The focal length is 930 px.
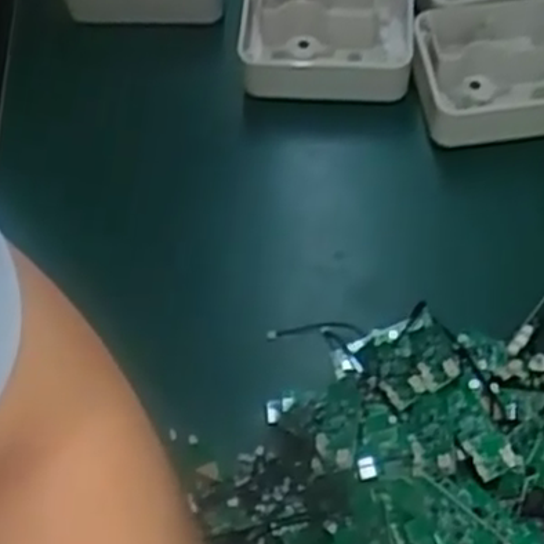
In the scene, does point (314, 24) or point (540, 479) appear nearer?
point (540, 479)

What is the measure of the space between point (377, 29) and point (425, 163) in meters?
0.106

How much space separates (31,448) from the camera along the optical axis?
29.0cm

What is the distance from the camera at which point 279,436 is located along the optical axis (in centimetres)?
55.9

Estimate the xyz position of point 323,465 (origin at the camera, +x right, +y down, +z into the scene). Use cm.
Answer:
(2.9, 10.9, 51.6)

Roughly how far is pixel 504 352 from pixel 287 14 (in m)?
0.304

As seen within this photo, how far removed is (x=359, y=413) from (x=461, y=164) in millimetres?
227

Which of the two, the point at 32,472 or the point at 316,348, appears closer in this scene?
the point at 32,472

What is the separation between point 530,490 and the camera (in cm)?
48.9

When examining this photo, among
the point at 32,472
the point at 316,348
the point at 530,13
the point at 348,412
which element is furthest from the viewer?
the point at 530,13

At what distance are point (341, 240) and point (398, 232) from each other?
0.063 meters

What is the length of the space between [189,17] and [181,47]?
4.6 cm

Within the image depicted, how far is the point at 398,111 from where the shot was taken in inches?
27.05

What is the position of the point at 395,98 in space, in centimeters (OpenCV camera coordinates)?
(9.1, -12.7, 68.8)

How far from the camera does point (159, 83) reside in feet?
2.778

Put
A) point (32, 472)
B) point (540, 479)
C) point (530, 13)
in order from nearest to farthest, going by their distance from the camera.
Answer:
point (32, 472)
point (540, 479)
point (530, 13)

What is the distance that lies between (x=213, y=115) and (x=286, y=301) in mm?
295

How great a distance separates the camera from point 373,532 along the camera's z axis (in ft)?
1.539

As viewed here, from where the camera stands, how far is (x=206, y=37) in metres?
0.756

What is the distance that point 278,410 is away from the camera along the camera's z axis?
0.568 metres

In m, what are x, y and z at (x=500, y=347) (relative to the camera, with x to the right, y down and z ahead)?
(0.139, 0.046, 0.558)

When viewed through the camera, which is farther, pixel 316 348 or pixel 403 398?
pixel 316 348

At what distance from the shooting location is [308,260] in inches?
25.40
